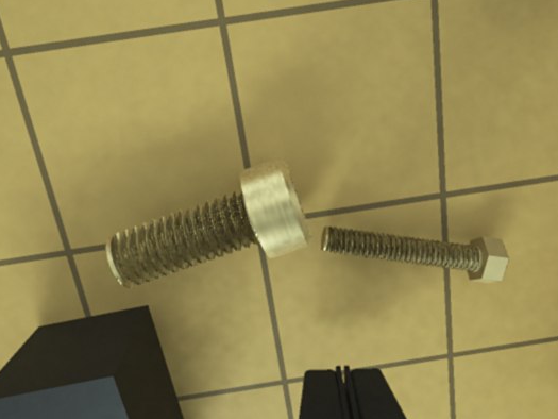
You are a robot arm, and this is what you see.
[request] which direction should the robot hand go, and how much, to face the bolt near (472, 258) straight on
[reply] The in-plane displacement between the gripper axis and the bolt near (472, 258) amounts to 29 mm to the right and 29 mm up.
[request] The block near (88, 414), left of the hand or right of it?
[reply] From the hand's current position, the block near (88, 414) is to the left.
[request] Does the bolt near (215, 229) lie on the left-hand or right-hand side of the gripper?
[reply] Compared with the jaws, the bolt near (215, 229) is off to the left.
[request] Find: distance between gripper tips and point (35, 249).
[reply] Distance from the claw tips to point (35, 249) is estimated at 75 mm.
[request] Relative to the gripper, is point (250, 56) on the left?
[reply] yes
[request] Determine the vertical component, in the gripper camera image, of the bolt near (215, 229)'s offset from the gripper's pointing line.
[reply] Looking through the wrist camera, the vertical separation between the gripper's forward line and the bolt near (215, 229) is 40 mm up.
